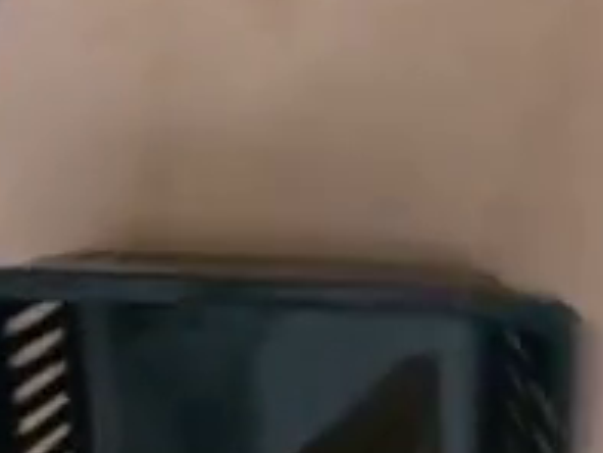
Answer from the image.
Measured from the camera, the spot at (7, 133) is 0.195 metres away.
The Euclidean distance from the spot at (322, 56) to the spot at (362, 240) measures 0.035 metres.
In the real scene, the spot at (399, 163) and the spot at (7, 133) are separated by 0.073 metres, point to point.
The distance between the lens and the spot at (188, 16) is 0.181 metres.
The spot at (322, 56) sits 0.178 metres from the camera.
